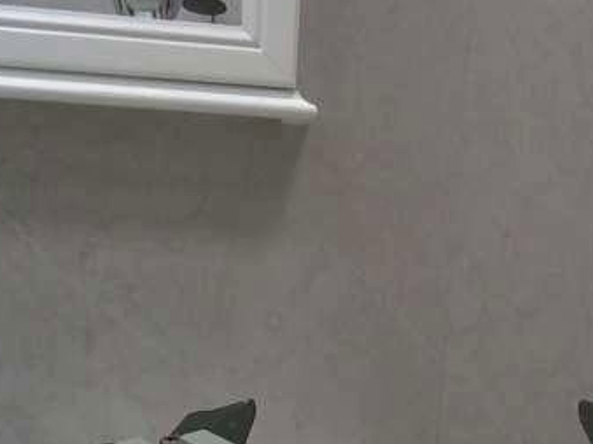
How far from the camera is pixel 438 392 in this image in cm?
76.3

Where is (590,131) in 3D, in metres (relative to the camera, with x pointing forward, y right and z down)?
(0.739, 0.329, -0.102)

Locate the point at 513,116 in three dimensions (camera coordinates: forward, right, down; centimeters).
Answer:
(73.6, 23.8, -11.7)

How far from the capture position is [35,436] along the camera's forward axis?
75.3 centimetres

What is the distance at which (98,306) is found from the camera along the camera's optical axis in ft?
2.44

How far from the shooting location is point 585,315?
2.487 ft

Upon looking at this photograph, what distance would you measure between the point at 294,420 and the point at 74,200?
330 millimetres

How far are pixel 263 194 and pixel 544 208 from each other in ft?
1.03

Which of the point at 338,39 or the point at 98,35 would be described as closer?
the point at 98,35

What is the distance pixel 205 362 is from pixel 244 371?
42mm

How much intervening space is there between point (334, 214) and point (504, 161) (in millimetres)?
197

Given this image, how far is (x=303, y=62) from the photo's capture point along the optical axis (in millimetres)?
726

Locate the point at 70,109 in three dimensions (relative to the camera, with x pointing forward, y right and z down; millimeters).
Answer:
(721, -222, -112)

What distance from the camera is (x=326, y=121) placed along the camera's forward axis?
732 mm

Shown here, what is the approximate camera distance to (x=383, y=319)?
75.3 cm

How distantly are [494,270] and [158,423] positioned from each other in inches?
15.97

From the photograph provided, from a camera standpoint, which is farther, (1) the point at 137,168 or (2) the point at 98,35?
(1) the point at 137,168

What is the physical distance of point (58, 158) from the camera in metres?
0.73

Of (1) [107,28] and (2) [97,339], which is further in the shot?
(2) [97,339]

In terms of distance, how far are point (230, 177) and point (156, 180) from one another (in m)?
0.07

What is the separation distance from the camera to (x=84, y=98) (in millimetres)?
617
